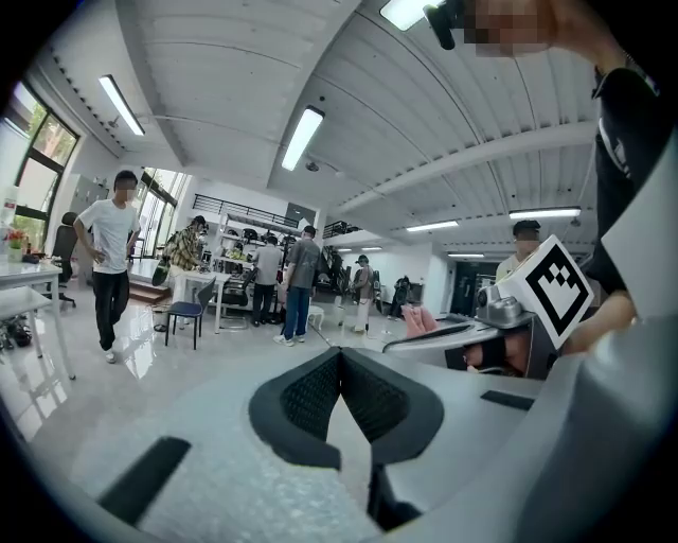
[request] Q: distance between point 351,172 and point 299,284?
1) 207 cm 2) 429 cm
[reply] 1)
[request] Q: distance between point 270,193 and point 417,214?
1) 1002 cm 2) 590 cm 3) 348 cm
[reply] 3)
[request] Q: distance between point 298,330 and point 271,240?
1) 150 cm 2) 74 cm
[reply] 1)
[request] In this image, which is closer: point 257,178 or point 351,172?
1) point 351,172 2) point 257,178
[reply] 1)
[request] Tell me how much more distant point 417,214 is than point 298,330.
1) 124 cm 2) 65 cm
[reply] 1)
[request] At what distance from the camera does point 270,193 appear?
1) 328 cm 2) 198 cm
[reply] 1)
